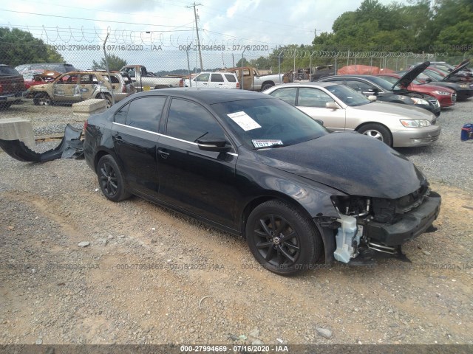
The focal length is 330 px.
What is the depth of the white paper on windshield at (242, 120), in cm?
346.5
